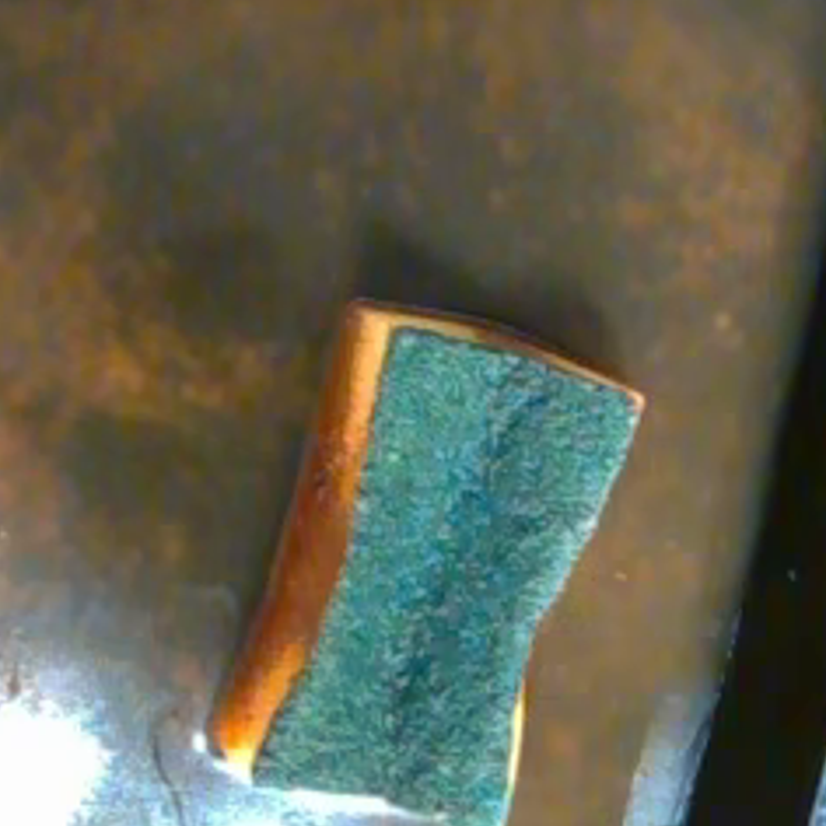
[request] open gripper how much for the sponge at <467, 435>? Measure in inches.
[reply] about 1.9 in
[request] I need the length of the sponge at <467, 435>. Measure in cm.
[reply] about 8.5 cm
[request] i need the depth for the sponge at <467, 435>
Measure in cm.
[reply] about 19.5 cm
